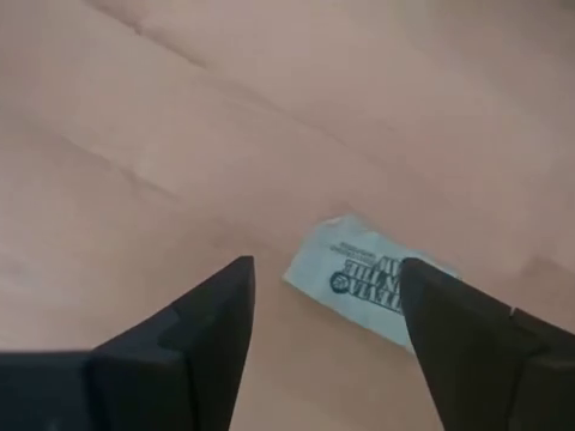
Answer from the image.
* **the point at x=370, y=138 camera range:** 0.150 m
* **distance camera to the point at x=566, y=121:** 0.155 m
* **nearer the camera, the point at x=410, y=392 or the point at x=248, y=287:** the point at x=248, y=287
